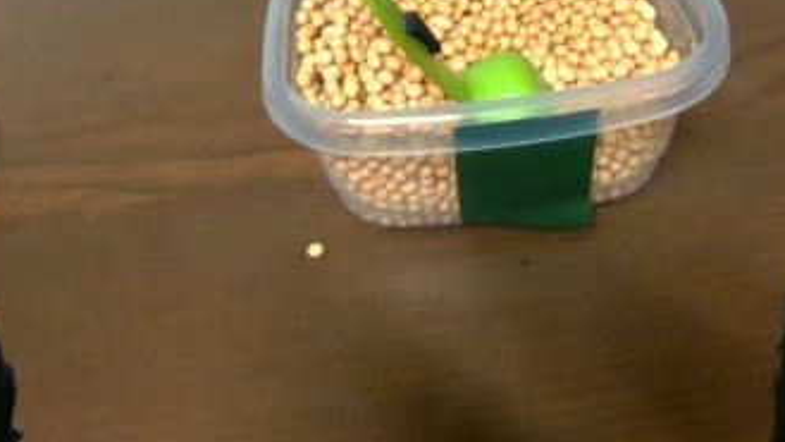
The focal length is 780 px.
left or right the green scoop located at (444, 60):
right
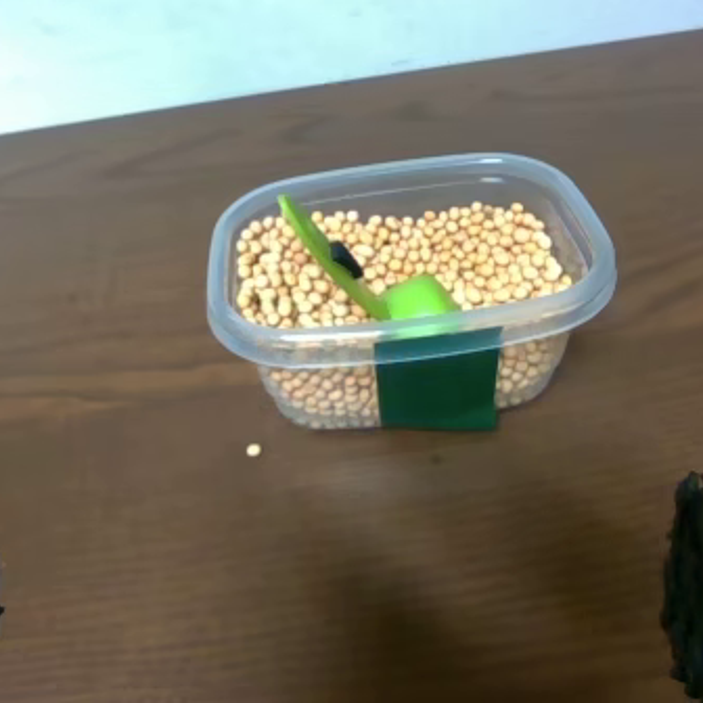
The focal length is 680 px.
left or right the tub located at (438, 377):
right
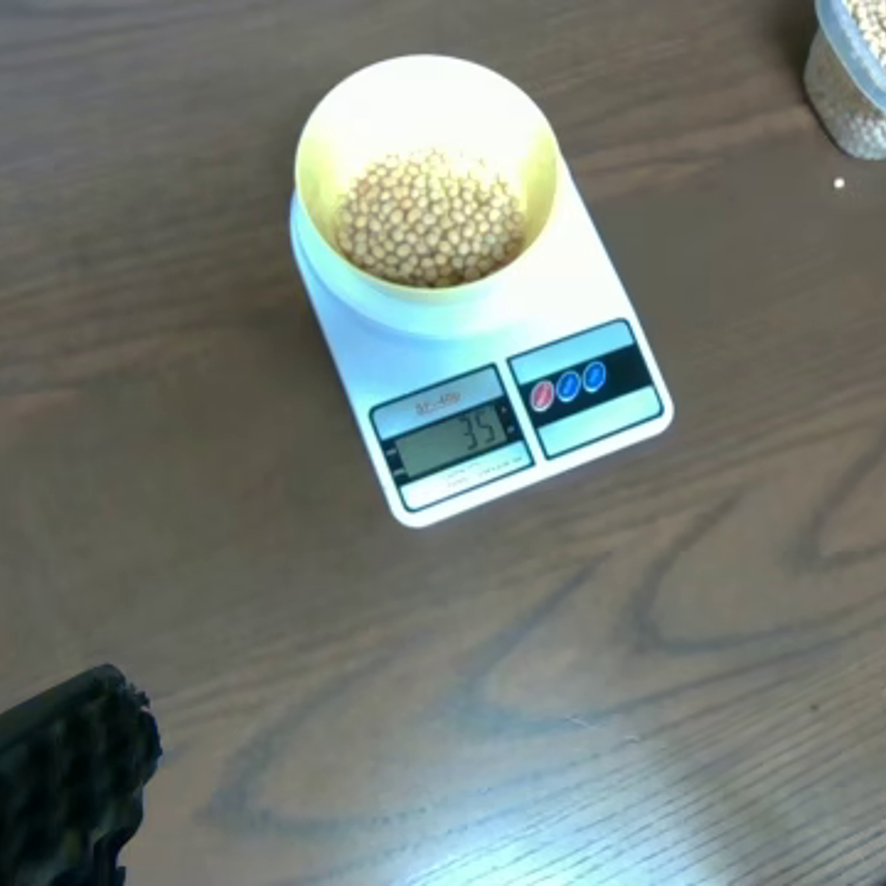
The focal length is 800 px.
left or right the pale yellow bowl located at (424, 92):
left
